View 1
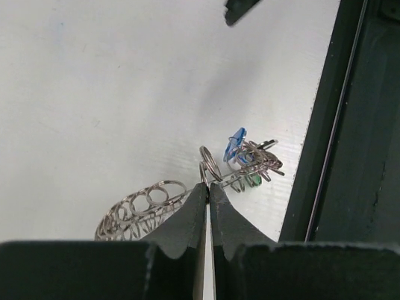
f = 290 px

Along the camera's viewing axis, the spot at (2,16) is 32.7 centimetres out.
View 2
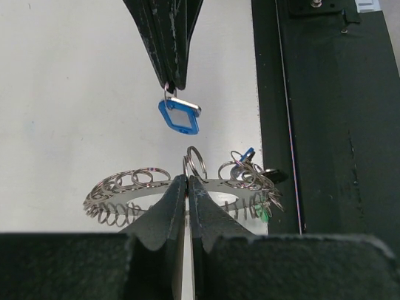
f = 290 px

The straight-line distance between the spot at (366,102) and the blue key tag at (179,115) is 27.3 centimetres.
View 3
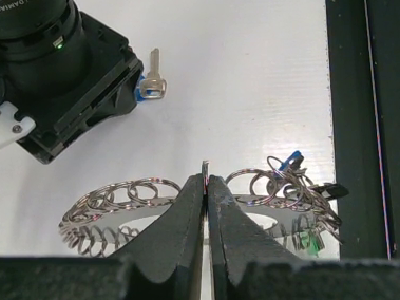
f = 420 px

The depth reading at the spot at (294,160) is 33.0 centimetres.
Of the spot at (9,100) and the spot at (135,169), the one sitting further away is the spot at (135,169).
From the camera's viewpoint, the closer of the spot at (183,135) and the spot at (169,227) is the spot at (169,227).
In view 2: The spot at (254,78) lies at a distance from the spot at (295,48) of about 6.8 centimetres.
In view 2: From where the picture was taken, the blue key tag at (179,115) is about 17.4 centimetres away.
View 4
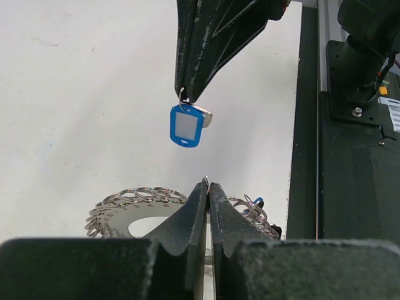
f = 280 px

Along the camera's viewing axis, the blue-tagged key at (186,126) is 18.2 centimetres out.
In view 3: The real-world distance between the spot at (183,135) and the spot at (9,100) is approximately 15.1 centimetres.
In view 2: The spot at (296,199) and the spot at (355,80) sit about 16.4 centimetres from each other.
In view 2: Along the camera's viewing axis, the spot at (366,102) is 34.6 centimetres out.
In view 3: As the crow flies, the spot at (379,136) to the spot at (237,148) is 11.4 centimetres.
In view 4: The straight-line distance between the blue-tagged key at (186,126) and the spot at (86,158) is 21.2 centimetres.
